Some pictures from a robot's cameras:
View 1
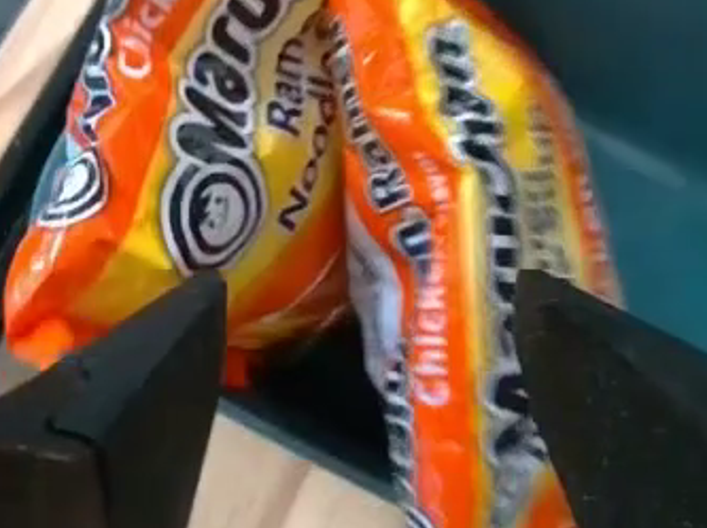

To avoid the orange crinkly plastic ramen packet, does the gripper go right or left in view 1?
left
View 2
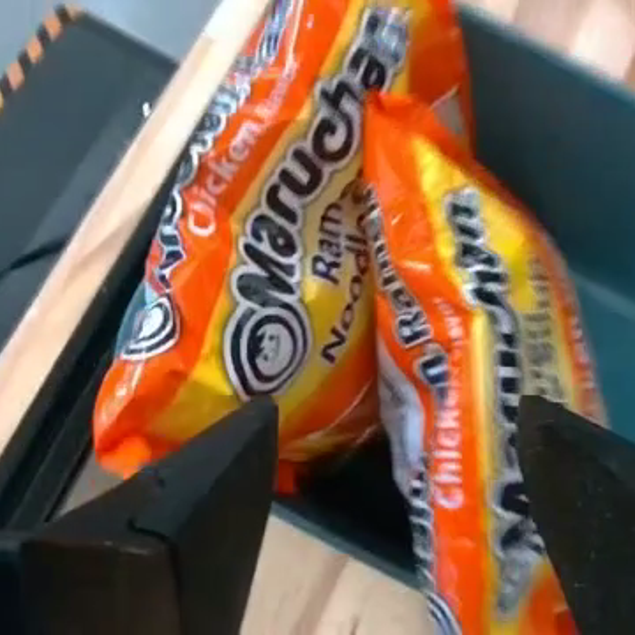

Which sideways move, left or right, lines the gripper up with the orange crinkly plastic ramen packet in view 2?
right
